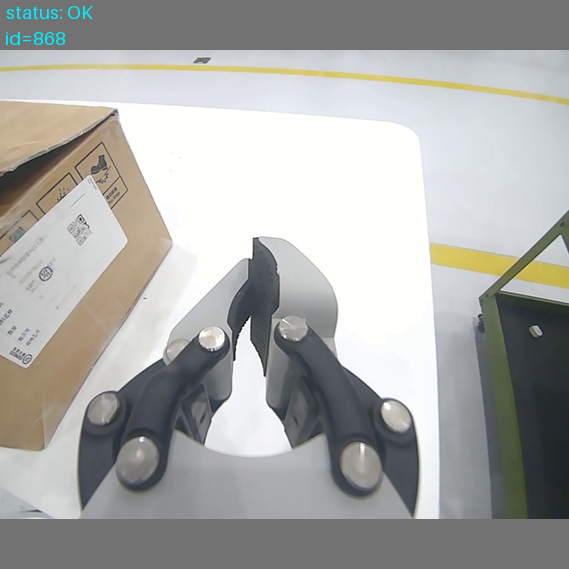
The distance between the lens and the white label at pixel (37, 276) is 182 millimetres.
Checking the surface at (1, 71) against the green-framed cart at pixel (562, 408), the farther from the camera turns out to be the surface at (1, 71).
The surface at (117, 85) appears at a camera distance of 1858 millimetres.
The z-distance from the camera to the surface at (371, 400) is 79 millimetres.
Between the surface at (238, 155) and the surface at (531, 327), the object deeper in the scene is the surface at (531, 327).
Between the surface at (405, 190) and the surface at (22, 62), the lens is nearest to the surface at (405, 190).
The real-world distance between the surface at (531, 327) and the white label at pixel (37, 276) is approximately 1063 millimetres.
